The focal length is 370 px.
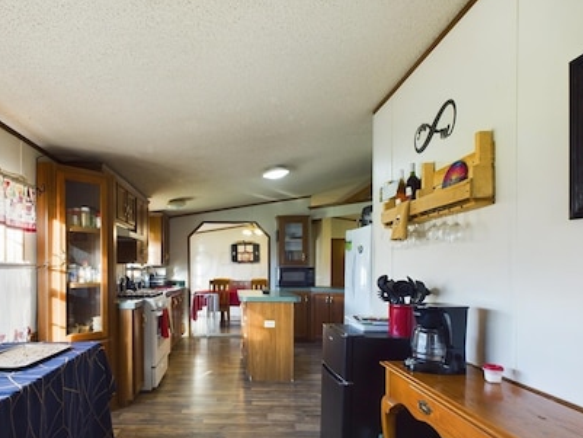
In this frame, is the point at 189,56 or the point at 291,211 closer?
the point at 189,56

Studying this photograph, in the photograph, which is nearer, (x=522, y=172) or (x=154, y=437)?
(x=522, y=172)

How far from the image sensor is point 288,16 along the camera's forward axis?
72.9 inches

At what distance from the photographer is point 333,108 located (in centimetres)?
309

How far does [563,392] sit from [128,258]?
12.9 feet

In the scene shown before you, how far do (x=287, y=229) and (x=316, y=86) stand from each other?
453 centimetres

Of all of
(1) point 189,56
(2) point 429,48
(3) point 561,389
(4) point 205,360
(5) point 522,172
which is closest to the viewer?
(3) point 561,389

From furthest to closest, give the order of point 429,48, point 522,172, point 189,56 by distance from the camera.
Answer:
1. point 429,48
2. point 189,56
3. point 522,172

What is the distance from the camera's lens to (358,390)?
2.07m

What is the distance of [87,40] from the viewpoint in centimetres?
174

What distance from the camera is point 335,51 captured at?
2.24 meters

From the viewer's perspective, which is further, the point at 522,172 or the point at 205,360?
the point at 205,360

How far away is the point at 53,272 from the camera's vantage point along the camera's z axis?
2679 millimetres

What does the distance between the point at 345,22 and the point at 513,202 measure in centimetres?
113

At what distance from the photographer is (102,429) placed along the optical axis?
191 cm

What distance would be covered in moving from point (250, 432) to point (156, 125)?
2443 millimetres

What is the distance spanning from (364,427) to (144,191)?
13.2 ft

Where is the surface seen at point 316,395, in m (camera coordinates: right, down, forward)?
(0.22, 1.75, 3.52)

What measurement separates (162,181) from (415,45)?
3.13m

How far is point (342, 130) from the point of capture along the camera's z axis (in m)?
3.67

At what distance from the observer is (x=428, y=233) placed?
240cm

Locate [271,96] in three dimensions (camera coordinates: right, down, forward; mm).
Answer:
(-176, -822, 2666)

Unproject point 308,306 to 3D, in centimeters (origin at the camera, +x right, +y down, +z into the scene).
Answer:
(25, 157, 646)
